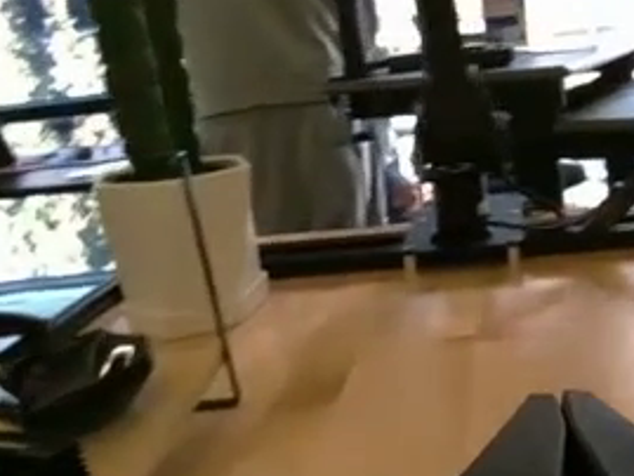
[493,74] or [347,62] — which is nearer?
[493,74]

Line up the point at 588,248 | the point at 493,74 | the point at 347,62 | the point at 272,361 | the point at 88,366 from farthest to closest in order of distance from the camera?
the point at 347,62, the point at 493,74, the point at 588,248, the point at 272,361, the point at 88,366

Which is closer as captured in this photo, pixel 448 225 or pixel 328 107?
pixel 448 225

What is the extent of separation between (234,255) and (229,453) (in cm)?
24.4

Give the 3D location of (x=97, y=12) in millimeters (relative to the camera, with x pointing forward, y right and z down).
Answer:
(663, -165, -175)

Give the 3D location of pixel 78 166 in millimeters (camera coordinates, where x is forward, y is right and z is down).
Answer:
(2175, -595, -180)

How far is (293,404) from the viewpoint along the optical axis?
541mm

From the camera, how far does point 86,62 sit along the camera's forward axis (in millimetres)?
3311

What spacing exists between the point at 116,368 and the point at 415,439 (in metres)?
0.181

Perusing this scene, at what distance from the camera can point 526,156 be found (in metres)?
1.127

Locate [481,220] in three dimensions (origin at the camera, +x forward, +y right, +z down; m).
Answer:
(0.777, 0.171, -0.019)

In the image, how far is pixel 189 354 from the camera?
557 millimetres

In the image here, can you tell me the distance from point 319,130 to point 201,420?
3.374 ft

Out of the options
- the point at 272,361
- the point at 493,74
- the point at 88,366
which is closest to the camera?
the point at 88,366

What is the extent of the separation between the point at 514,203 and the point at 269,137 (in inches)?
31.01

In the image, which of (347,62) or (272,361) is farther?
(347,62)

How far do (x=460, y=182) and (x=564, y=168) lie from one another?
45.5cm

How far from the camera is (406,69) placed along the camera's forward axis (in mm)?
1383

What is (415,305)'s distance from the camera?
0.693 m

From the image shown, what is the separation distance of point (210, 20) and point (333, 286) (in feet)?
2.896

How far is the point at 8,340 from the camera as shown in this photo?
2.389 ft

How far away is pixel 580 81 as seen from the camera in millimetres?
1236

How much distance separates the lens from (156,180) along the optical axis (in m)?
0.697
